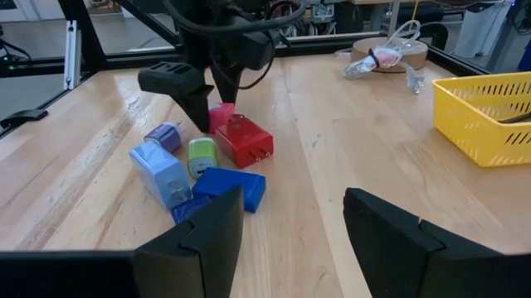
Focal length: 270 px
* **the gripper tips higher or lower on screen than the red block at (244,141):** lower
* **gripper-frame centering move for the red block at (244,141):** 3.5cm left, then 3.7cm down
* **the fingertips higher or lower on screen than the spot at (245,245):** higher
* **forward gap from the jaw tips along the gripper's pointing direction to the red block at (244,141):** 17.9cm
